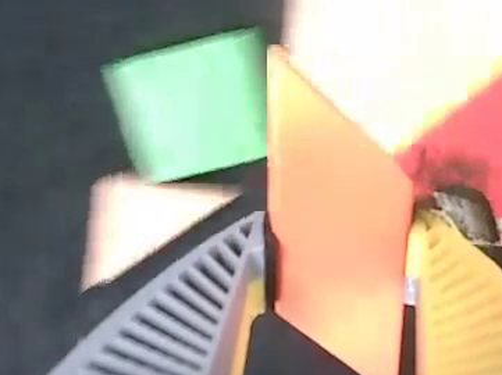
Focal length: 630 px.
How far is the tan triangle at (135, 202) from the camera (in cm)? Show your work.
Actual size ≈ 2.4 cm
Endpoints: (117, 174), (163, 244)
Apparent size = √((163 − 117)² + (244 − 174)²) = 84 px
Depth = focal length × actual size / apparent size = 630 × 2.4 / 84 = 18.0 cm
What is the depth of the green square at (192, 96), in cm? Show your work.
Actual size ≈ 3.5 cm
Endpoints: (179, 44), (211, 169)
Apparent size = √((211 − 179)² + (169 − 44)²) = 129 px
Depth = focal length × actual size / apparent size = 630 × 3.5 / 129 = 17.1 cm
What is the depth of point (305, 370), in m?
0.211
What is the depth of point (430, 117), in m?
0.177
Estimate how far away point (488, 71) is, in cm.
17.3
